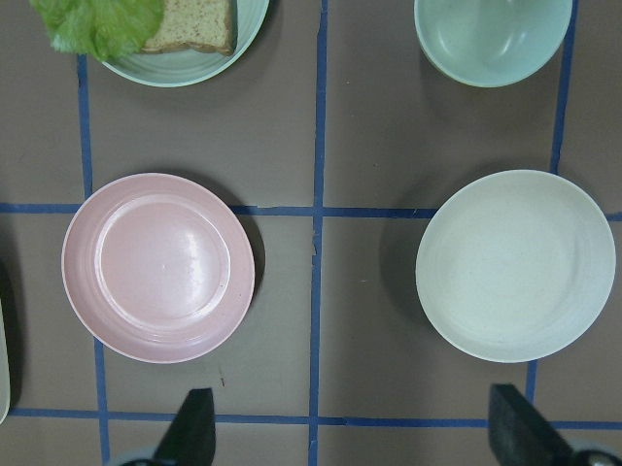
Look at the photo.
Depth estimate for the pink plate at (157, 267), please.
Roughly 49.0 centimetres
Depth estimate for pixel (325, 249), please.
Roughly 48.4 centimetres
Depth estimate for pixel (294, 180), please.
Roughly 47.3 centimetres
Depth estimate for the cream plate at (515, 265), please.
Roughly 47.6 centimetres
